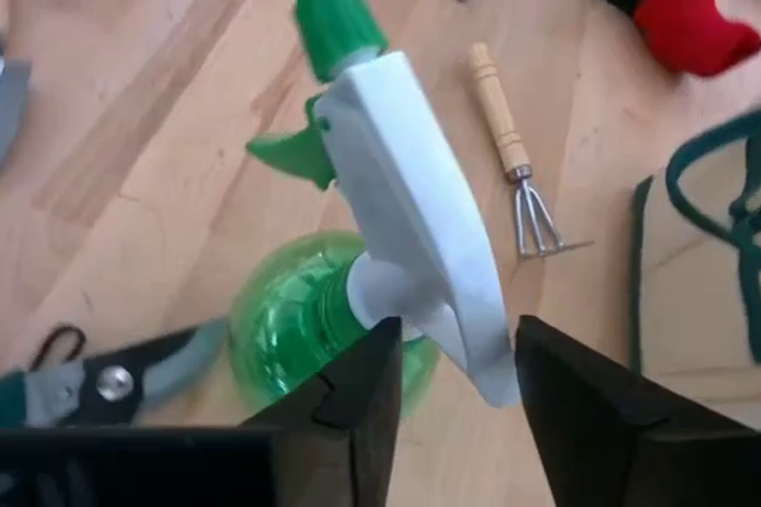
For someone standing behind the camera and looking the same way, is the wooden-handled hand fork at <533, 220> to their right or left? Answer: right
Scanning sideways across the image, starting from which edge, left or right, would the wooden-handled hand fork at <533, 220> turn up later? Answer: left
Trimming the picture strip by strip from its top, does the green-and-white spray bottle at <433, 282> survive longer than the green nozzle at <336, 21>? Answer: yes
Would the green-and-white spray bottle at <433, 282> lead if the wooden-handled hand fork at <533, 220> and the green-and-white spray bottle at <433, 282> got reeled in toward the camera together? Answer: yes
